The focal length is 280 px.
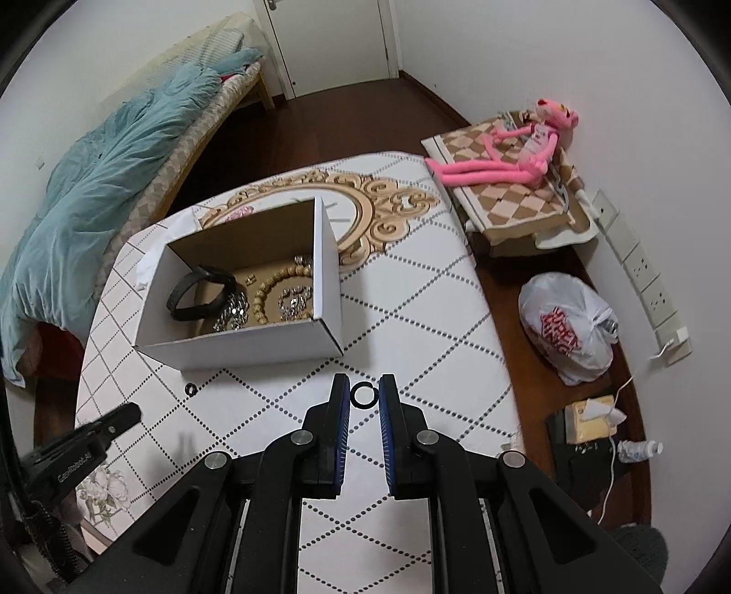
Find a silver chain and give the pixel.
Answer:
(233, 315)

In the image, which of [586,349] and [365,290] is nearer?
[365,290]

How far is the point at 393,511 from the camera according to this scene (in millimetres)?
163

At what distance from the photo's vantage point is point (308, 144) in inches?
48.98

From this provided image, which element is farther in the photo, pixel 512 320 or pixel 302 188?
pixel 512 320

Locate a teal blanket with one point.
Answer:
(92,192)

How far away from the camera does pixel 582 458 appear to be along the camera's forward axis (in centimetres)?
43.2

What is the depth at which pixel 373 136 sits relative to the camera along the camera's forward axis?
3.920 ft

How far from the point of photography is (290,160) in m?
1.190

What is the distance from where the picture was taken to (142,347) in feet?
0.591

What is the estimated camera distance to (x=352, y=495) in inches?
6.81

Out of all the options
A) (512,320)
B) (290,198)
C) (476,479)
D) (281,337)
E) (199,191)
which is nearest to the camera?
(476,479)

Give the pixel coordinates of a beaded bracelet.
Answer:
(274, 293)

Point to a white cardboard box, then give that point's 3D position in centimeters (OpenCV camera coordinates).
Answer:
[256,350], at (-8.0, 2.9, 19.9)

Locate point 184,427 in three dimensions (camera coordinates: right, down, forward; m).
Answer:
(-0.170, 0.111, 0.213)

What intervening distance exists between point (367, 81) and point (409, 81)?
36.4 centimetres

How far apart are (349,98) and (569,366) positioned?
1978 mm

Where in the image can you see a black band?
[197,295]

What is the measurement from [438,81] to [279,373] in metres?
1.695

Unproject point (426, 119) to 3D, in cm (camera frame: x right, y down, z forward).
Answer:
(34.1, -103.1, 123.7)

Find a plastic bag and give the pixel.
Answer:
[567,329]

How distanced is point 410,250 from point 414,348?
10.0 centimetres

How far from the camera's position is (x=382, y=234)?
0.924 ft
